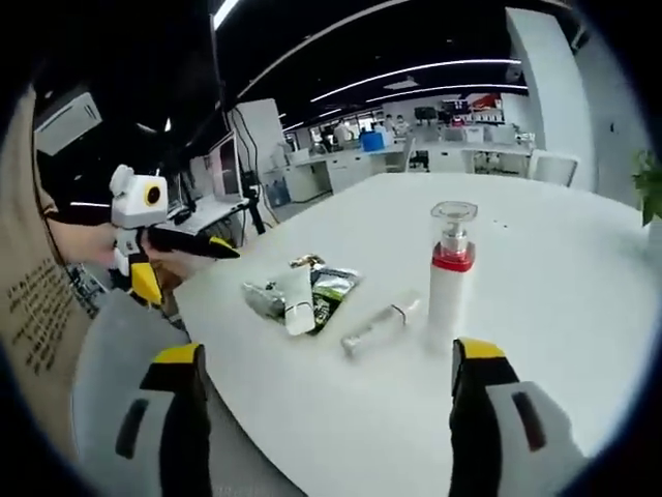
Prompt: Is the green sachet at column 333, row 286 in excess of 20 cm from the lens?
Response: yes

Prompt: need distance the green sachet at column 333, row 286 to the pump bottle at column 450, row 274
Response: 24.4 cm

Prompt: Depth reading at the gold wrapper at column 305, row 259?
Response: 51.2 cm

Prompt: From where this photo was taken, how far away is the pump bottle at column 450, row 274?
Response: 16.8 cm

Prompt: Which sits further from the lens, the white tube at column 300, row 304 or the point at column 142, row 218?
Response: the white tube at column 300, row 304

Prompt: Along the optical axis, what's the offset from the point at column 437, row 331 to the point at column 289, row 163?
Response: 361.6 cm

